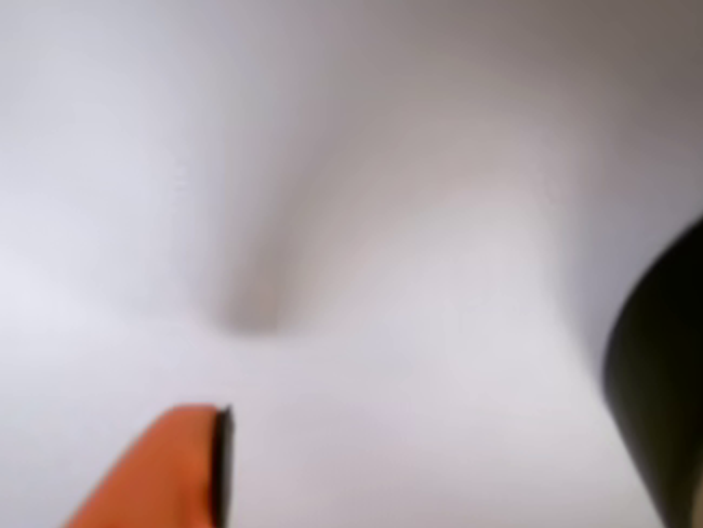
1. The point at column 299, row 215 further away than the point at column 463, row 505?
nope
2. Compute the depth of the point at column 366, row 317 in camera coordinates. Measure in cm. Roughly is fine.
7 centimetres from the camera.
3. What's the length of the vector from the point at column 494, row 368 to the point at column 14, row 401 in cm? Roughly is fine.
Roughly 5 centimetres.
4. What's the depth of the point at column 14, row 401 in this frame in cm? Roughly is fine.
Close to 8 centimetres.
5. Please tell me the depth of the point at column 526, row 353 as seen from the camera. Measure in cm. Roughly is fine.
The camera is 8 centimetres from the point at column 526, row 353.
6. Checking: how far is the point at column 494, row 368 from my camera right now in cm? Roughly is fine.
It's 8 centimetres away.
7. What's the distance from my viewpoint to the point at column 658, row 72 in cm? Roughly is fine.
It's roughly 6 centimetres from the lens.
